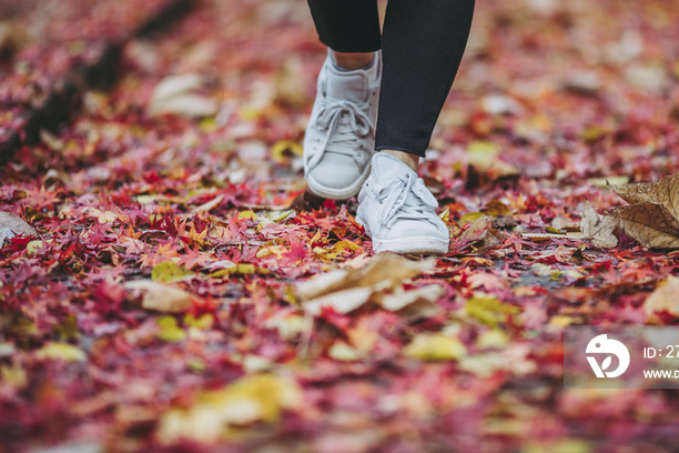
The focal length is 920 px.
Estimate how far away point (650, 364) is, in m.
0.78
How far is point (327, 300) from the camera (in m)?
0.84
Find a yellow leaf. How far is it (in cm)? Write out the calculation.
Location: (231, 409)
Endpoints: (156, 434), (299, 386)
Size in the image = sqrt((299 - 156)^2 + (434 - 386)^2) = 151 px
Physical size ≈ 11.7 cm
Depth = focal length * physical size / size in the image = 920 * 11.7 / 151 = 71.3 cm
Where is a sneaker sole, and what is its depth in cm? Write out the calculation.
Location: (408, 243)
Endpoints: (356, 222), (448, 249)
Size in the image = sqrt((448 - 356)^2 + (249 - 222)^2) = 96 px
Physical size ≈ 10.1 cm
Depth = focal length * physical size / size in the image = 920 * 10.1 / 96 = 96.8 cm
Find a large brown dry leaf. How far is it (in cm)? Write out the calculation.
Location: (368, 287)
Endpoints: (297, 294), (441, 290)
Size in the image = sqrt((441 - 297)^2 + (294 - 290)^2) = 144 px
Physical size ≈ 13.3 cm
Depth = focal length * physical size / size in the image = 920 * 13.3 / 144 = 85.0 cm
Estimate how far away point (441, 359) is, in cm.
78.8
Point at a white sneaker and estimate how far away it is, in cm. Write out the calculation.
Location: (342, 129)
Endpoints: (330, 198), (376, 52)
Size in the image = sqrt((376 - 330)^2 + (198 - 52)^2) = 153 px
Physical size ≈ 19.1 cm
Depth = focal length * physical size / size in the image = 920 * 19.1 / 153 = 114.8 cm
